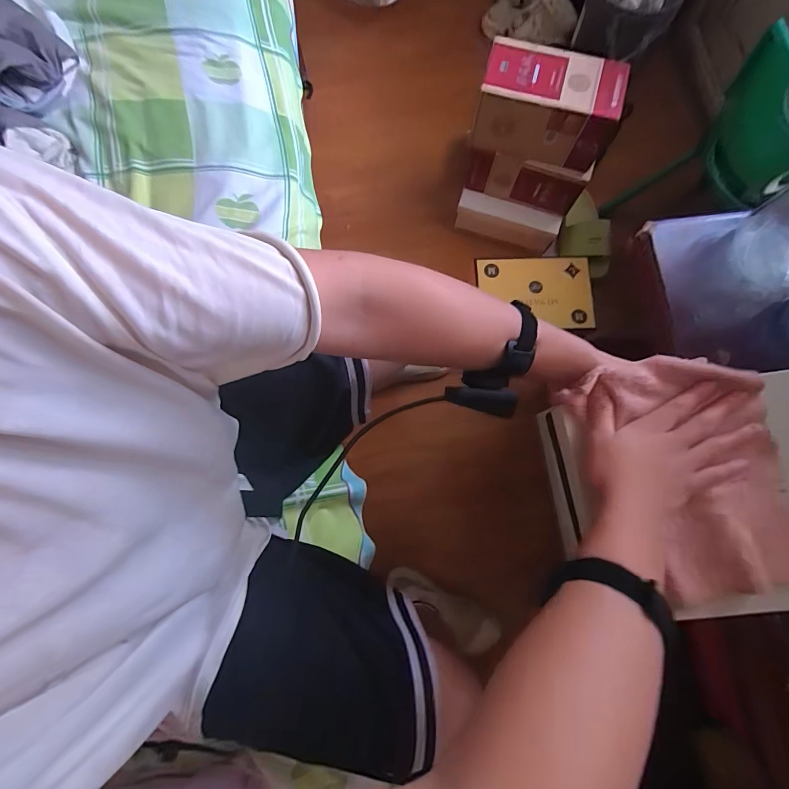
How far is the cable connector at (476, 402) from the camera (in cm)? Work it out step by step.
Endpoints: (445, 389), (516, 406)
Physical size ≈ 7.5 cm
Size in pixels = √((516 − 445)² + (406 − 389)²) = 73 px
Focal length ≈ 380 px
Distance from the camera = focal length × physical size ÷ size in pixels = 380 × 7.5 ÷ 73 = 39.0 cm
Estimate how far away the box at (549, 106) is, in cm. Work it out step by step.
Endpoints: (480, 87), (621, 119)
Physical size ≈ 31.4 cm
Size in pixels = √((621 − 480)² + (119 − 87)²) = 145 px
Distance from the camera = focal length × physical size ÷ size in pixels = 380 × 31.4 ÷ 145 = 82.3 cm
